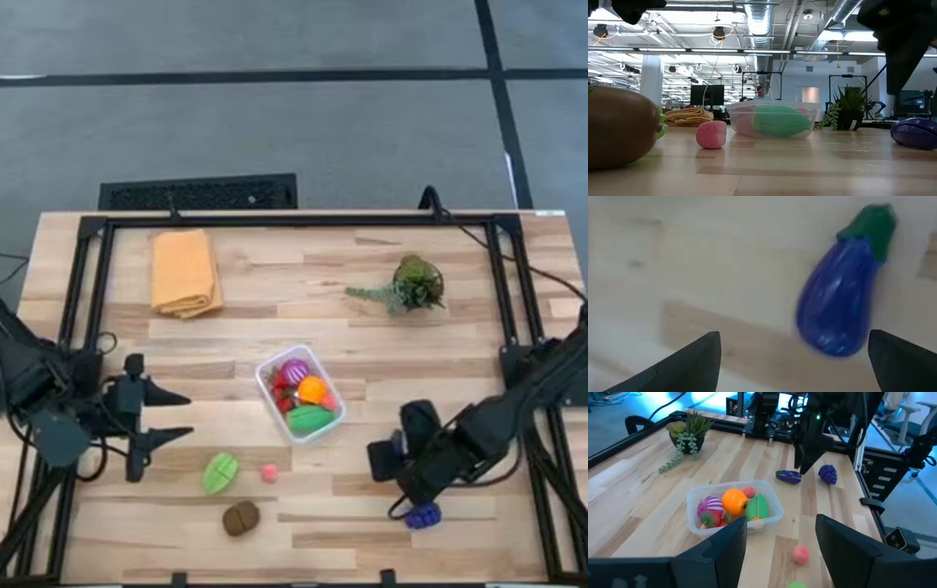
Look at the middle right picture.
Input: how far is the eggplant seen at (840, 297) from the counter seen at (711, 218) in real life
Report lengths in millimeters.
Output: roughly 95 millimetres
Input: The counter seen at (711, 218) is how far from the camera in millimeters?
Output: It's 166 millimetres away.
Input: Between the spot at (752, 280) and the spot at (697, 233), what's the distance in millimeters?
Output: My estimate is 47 millimetres.
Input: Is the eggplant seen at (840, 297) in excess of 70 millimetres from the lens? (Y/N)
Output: Y
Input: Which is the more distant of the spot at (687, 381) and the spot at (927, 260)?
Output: It's the spot at (927, 260).
